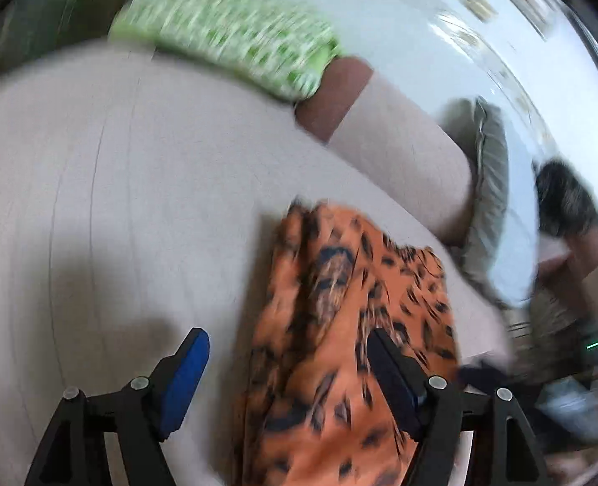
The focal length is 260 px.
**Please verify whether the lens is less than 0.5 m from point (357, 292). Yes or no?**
Yes

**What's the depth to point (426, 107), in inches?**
28.7 in

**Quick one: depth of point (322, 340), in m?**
0.153 m

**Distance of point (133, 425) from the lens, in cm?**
4.5 cm

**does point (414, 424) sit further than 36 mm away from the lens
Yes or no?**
Yes

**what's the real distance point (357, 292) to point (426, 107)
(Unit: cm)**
85.3 cm

